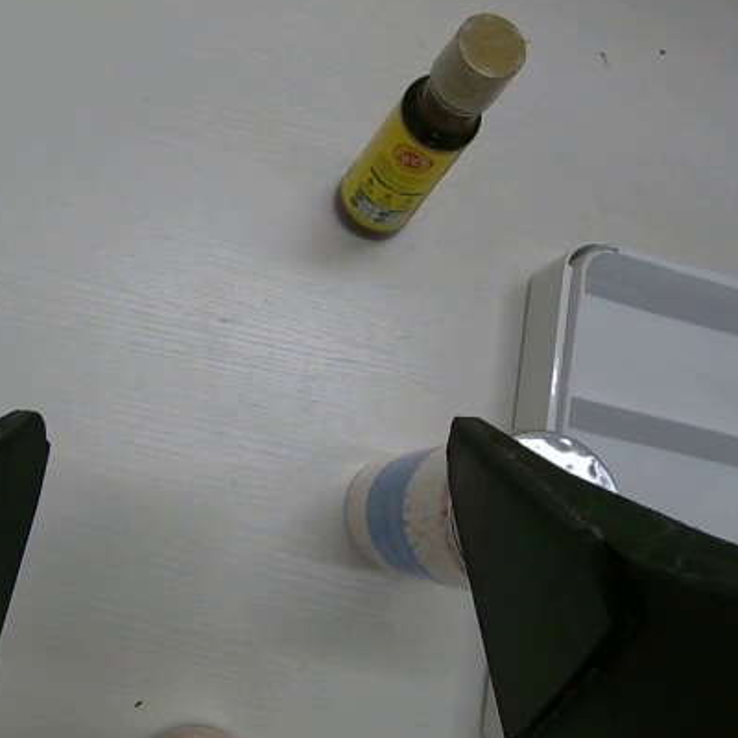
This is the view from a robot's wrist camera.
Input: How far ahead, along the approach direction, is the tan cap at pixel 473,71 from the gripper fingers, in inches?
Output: About 6.7 in, forward only.
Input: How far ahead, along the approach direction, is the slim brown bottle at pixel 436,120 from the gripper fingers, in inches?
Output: About 7.3 in, forward only.
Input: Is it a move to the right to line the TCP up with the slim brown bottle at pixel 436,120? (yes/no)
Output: Yes.
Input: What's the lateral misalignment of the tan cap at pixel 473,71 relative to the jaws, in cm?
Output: About 8.0 cm to the right, I think.
